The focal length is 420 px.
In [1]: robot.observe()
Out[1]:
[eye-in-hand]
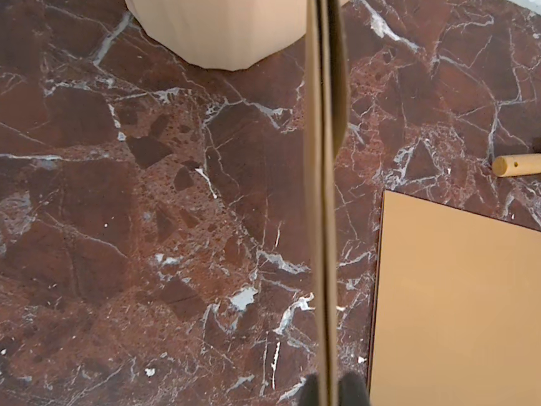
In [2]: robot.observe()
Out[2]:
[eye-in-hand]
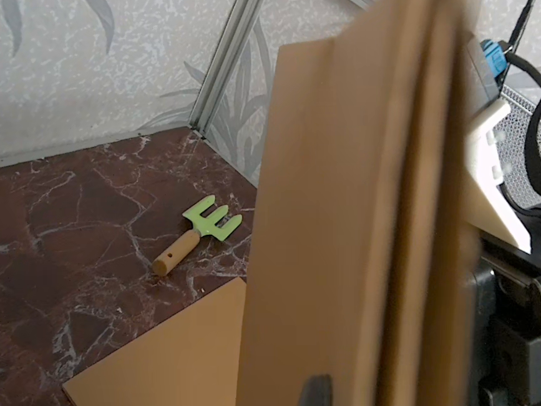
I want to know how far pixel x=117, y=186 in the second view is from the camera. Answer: 64.4 cm.
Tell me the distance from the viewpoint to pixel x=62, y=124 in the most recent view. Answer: 66.4 cm.
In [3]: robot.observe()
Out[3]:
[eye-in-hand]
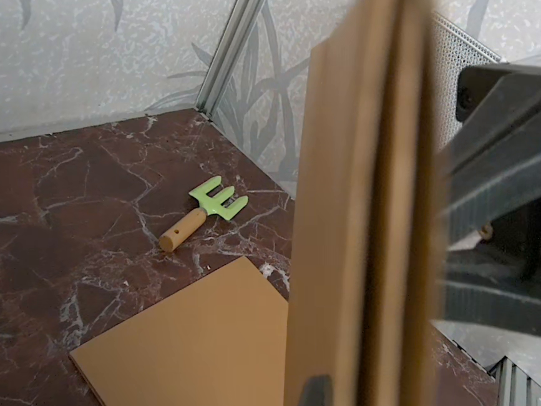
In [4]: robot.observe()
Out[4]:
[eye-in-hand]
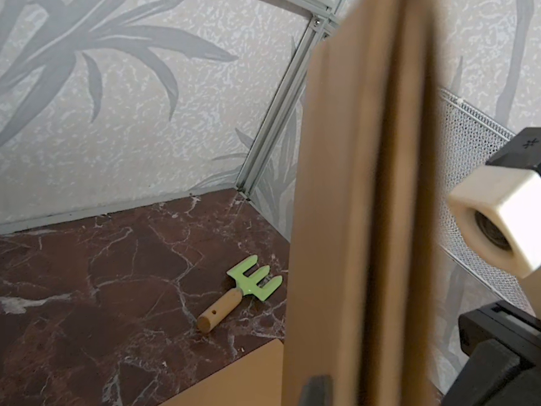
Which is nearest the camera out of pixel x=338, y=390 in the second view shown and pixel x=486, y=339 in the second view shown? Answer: Pixel x=338, y=390 in the second view shown.
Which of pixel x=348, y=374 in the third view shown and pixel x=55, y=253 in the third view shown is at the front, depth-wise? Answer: Pixel x=348, y=374 in the third view shown.
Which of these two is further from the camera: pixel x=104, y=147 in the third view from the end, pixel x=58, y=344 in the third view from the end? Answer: Pixel x=104, y=147 in the third view from the end.
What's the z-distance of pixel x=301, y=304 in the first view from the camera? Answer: 36.2 cm.
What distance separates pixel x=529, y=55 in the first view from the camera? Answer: 50.6 cm.
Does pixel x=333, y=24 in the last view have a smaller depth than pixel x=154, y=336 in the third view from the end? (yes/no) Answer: No.
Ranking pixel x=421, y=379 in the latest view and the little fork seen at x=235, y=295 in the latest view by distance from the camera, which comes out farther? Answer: The little fork seen at x=235, y=295 in the latest view.
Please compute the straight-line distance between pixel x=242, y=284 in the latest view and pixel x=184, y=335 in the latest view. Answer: 12.4 cm.
